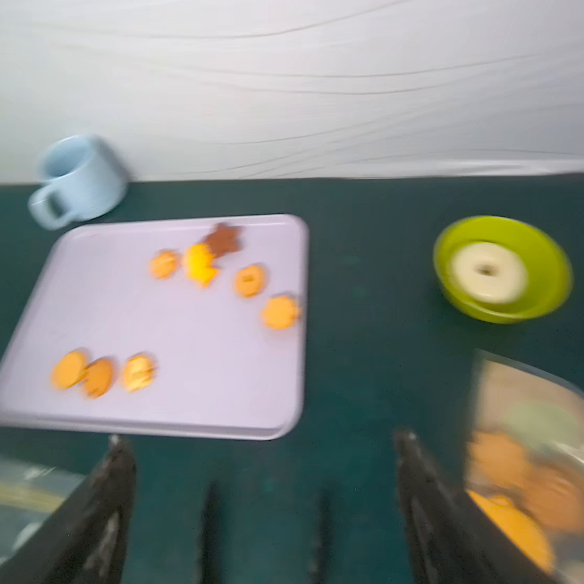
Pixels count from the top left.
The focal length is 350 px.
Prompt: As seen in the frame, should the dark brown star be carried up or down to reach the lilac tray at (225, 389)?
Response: Down

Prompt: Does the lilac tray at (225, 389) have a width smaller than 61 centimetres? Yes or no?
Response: Yes

